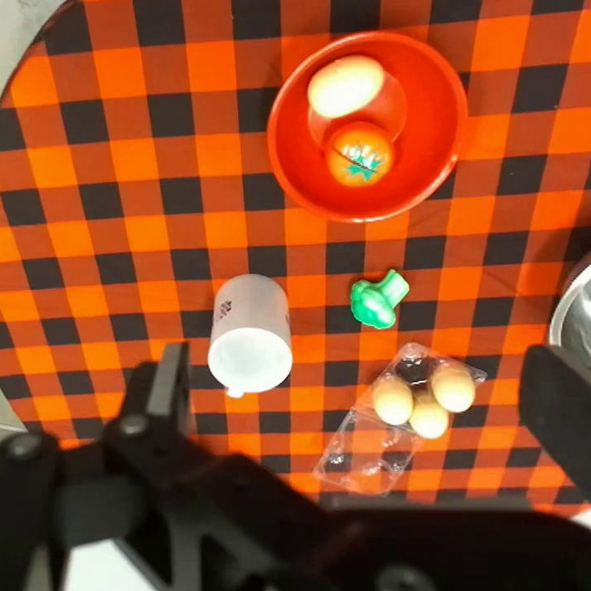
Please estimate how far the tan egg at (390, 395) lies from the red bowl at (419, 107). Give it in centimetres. 31.9 cm
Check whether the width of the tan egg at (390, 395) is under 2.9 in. yes
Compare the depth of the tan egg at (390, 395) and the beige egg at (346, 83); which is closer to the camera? the beige egg
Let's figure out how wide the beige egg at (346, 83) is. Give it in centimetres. 4.3 cm
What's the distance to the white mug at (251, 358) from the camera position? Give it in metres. 0.584 m
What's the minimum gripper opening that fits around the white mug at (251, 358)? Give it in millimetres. 78 mm
